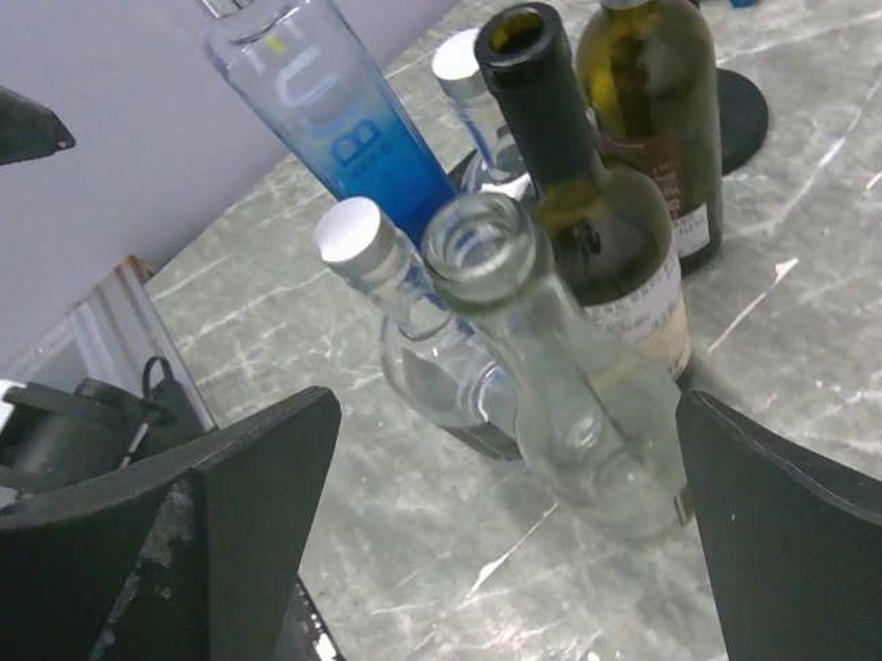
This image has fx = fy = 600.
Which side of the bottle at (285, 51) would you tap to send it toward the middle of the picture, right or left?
Left

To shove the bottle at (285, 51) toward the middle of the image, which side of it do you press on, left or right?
Left

